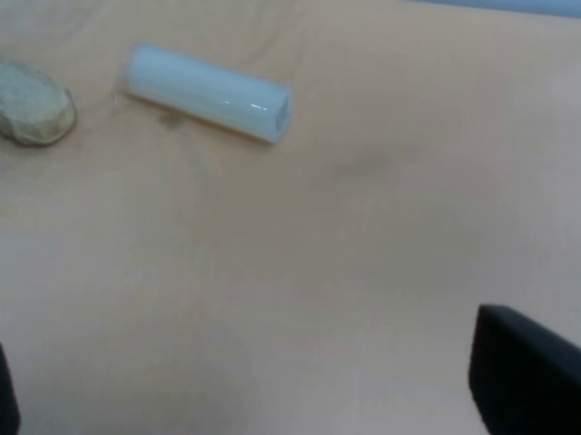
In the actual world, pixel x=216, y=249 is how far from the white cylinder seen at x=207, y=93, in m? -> 0.128 meters
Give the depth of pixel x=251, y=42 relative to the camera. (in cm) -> 56.1 centimeters
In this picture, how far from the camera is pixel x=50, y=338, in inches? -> 15.6 inches
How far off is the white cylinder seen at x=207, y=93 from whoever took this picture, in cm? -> 45.2 centimeters
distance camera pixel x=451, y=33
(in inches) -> 22.1 inches
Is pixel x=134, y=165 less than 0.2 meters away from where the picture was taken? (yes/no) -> no
